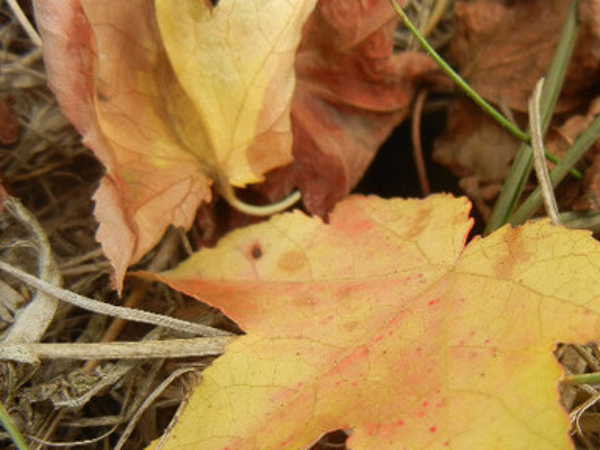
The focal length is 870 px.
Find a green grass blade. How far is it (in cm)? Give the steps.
Pixel: (546, 117)
Endpoints: (492, 230), (577, 2)
Span in pixels = √((577 − 492)² + (230 − 2)²) = 243 px
True span ≈ 3.5 cm
Distance from the camera = focal length × true span / span in pixels = 870 × 3.5 / 243 = 12.5 cm
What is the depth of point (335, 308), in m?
0.106
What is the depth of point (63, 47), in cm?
10.4
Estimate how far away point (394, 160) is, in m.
0.146
